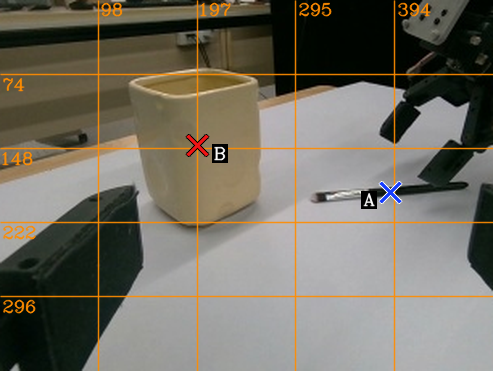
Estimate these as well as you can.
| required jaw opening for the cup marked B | 0.10 metres |
